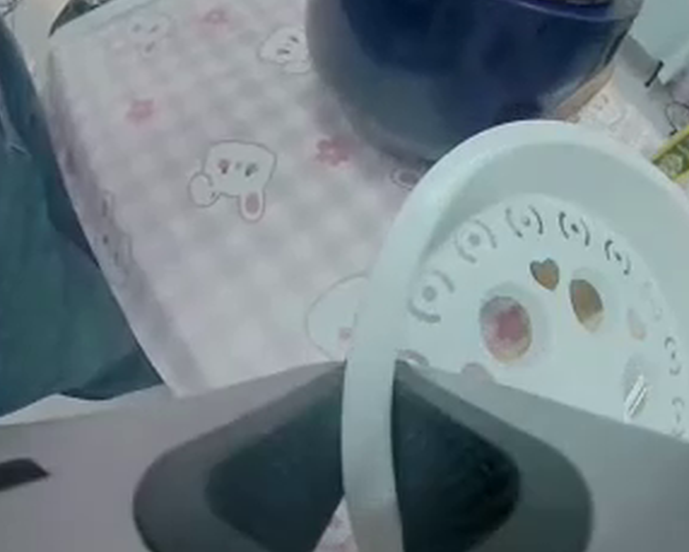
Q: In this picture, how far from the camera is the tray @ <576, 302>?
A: 146 mm or so.
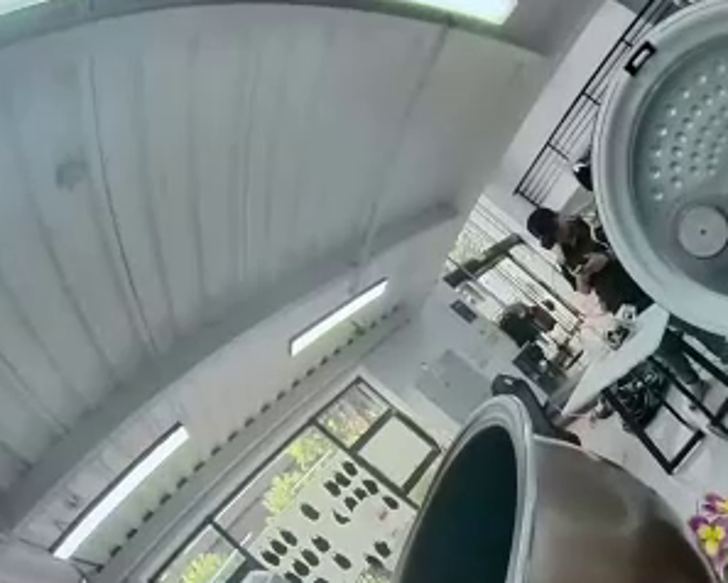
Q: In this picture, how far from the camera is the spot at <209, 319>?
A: 2817 mm or so.
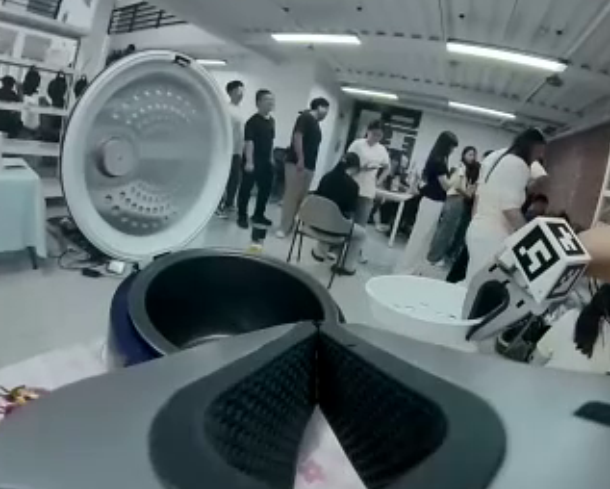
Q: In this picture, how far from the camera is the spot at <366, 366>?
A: 88 mm or so.
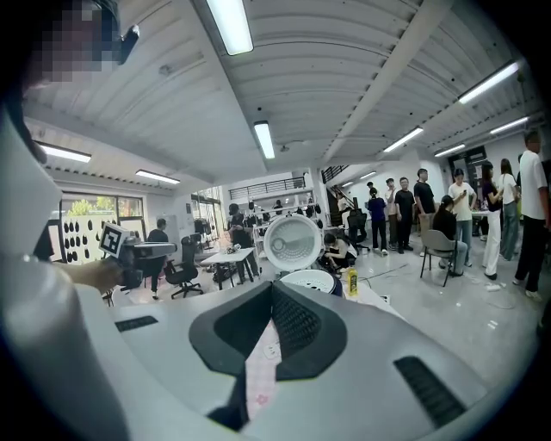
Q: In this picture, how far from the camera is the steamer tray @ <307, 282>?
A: 498 mm or so.
